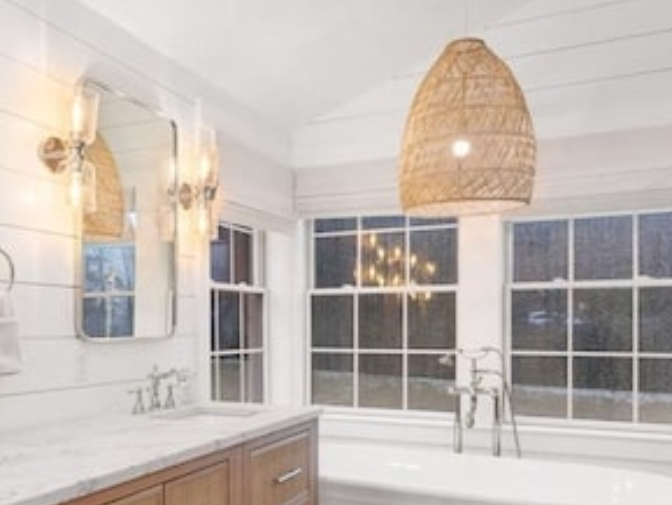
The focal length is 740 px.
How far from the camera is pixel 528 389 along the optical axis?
414cm

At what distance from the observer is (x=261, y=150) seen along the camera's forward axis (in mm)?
4086

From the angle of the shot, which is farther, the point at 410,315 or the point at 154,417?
the point at 410,315

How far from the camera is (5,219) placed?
2.16 m

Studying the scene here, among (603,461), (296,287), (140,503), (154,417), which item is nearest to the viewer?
(140,503)

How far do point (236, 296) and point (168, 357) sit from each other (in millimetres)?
1198

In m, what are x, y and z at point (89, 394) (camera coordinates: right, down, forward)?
(-0.87, 0.50, 2.49)

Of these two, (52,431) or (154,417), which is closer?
(52,431)

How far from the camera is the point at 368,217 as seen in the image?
4.61 meters

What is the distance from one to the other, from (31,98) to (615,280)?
306 centimetres

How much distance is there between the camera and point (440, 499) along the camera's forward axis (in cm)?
296

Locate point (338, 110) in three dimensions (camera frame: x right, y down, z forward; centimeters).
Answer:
(-1, -80, 443)

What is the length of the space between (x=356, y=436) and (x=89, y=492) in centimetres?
297

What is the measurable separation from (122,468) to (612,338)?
3125 mm

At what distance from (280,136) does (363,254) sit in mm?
879

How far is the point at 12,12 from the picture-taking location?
2.25 m

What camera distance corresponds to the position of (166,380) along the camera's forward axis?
2.94m

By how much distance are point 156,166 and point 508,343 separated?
221cm

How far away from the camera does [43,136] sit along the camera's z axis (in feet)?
7.71

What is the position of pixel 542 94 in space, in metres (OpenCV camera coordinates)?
(1.02, -0.79, 4.11)

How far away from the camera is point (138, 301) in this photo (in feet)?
9.19

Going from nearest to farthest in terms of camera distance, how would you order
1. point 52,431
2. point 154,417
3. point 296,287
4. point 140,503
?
point 140,503 → point 52,431 → point 154,417 → point 296,287

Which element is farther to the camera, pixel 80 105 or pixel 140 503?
pixel 80 105
